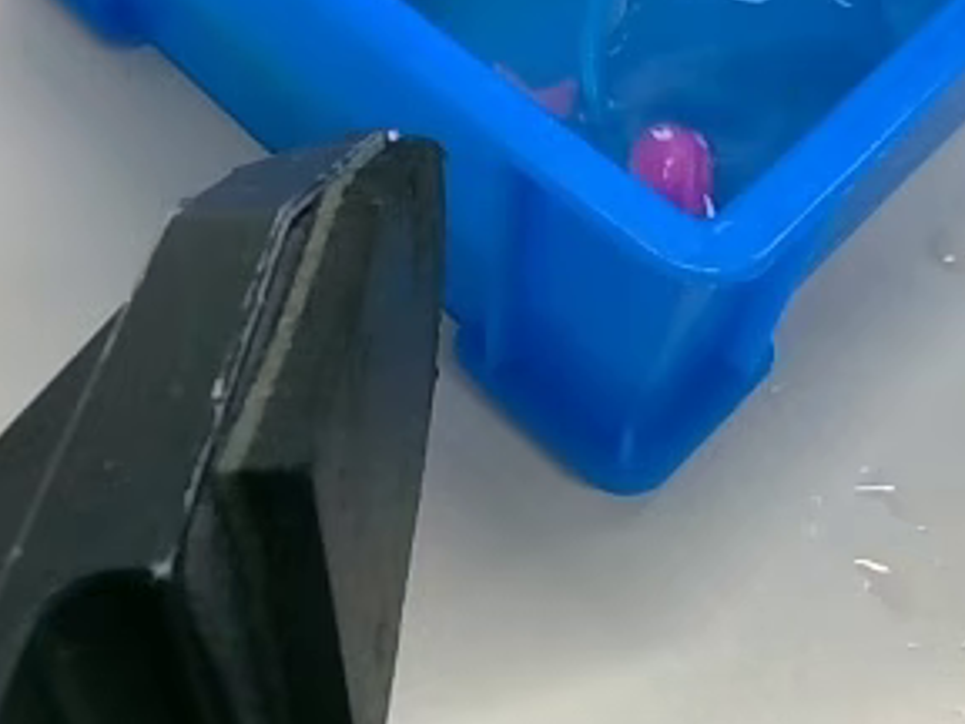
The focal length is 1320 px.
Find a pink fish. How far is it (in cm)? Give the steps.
Location: (668, 159)
Endpoints: (638, 134), (712, 186)
Size in pixels = sqrt((712 - 638)^2 + (186 - 134)^2) = 90 px
True size: about 1.7 cm
Distance = focal length * true size / size in pixels = 1320 * 1.7 / 90 = 24.9 cm
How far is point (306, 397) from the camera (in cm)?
6.1
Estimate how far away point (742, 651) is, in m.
0.222
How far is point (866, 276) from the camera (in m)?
0.265
